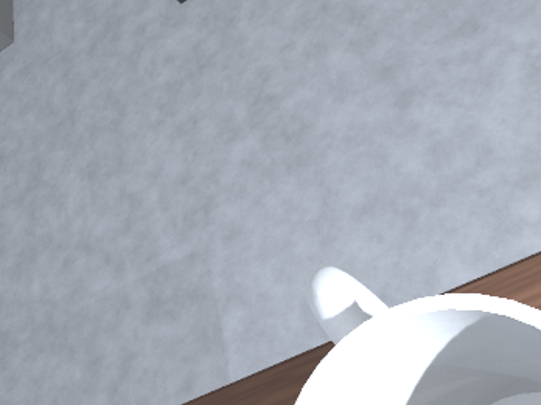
Between the point at column 27, row 87 and the point at column 355, row 275, the lens is nearest to the point at column 355, row 275.
Relative to the camera, the point at column 537, row 160 sits at a depth of 122 cm.
Between the point at column 150, row 27 and the point at column 193, row 233, the one that comes first in depth is the point at column 193, row 233.
In camera coordinates, the point at column 125, row 309 has a depth of 160 cm.
Seen from the camera, the point at column 41, row 298 lies at a depth of 177 cm.
